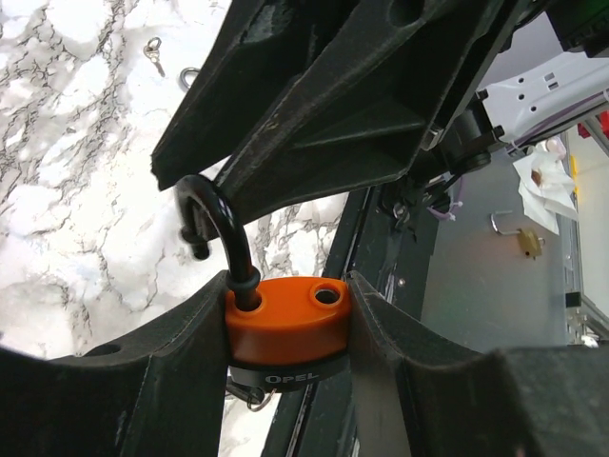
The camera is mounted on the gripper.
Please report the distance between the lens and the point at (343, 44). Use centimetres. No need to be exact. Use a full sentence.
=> The z-distance from the camera to the point at (343, 44) is 9 cm.
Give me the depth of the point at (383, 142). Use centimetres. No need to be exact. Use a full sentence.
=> In this image, the depth of the point at (383, 142) is roughly 14 cm.
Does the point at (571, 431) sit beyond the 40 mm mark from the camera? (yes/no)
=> no
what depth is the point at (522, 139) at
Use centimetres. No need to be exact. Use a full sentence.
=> Seen from the camera, the point at (522, 139) lies at a depth of 74 cm.
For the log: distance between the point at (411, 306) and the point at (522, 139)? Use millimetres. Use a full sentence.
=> distance from the point at (411, 306) to the point at (522, 139) is roughly 487 mm
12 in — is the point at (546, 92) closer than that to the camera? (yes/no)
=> no
